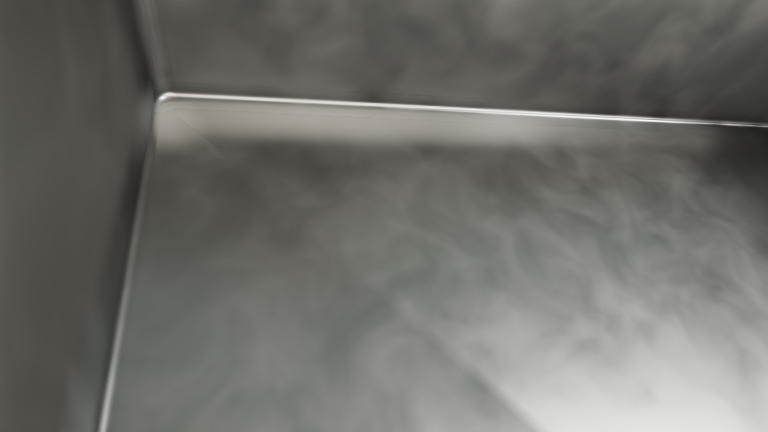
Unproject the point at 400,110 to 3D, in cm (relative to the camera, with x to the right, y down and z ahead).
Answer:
(1.6, -10.2, 43.5)

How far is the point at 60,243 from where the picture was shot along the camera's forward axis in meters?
0.20

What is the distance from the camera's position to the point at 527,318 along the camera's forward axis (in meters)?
0.33

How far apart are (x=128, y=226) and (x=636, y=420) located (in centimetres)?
35.7

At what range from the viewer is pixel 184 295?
284 millimetres

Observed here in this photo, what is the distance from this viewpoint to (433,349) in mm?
297

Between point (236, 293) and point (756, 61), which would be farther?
point (756, 61)

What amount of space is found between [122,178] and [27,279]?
130 millimetres

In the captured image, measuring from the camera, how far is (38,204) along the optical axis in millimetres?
176

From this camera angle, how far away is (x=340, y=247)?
329mm

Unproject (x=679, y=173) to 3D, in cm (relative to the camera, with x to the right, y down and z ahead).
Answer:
(30.7, -4.4, 46.8)

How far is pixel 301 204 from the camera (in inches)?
13.57

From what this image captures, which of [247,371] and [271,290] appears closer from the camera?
[247,371]

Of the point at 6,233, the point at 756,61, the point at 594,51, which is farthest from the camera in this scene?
the point at 756,61

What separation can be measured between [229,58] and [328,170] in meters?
0.12

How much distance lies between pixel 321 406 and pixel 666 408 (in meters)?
0.23

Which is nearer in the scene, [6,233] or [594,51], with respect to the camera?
[6,233]

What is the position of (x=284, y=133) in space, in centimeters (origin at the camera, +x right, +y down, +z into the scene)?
(-8.5, -7.1, 38.5)

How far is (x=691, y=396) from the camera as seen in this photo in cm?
31.5

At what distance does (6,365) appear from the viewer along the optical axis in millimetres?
152

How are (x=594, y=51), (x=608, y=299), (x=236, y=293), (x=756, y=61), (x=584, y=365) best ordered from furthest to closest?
(x=756, y=61), (x=594, y=51), (x=608, y=299), (x=584, y=365), (x=236, y=293)

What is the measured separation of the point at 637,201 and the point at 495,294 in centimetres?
19.8

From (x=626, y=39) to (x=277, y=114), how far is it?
32.8 cm
